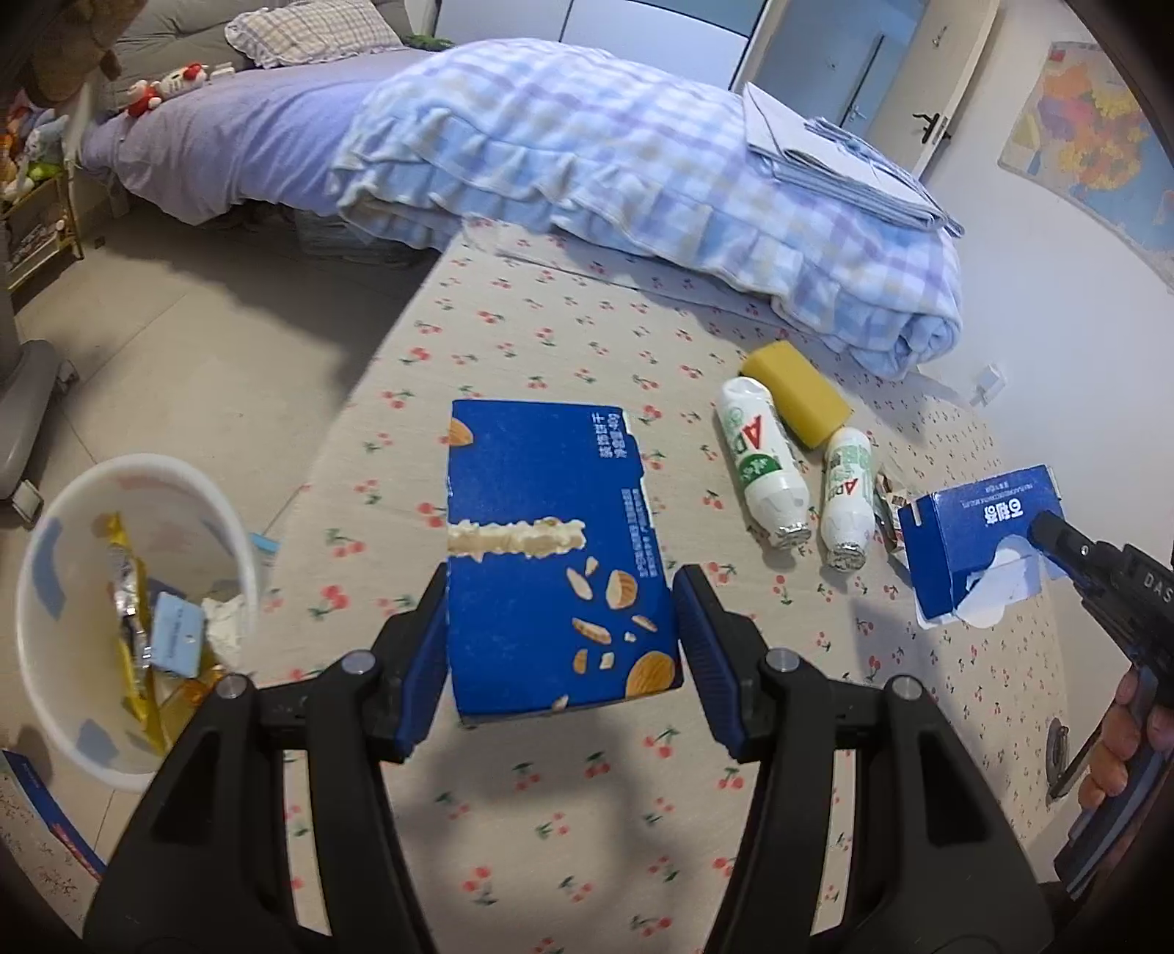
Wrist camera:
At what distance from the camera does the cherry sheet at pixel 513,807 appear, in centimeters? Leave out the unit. 13.8
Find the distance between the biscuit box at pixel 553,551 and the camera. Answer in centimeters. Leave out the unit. 11.4
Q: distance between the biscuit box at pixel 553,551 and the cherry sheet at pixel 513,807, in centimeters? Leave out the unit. 11.7
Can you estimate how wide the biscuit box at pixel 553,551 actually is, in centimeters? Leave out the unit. 5.6
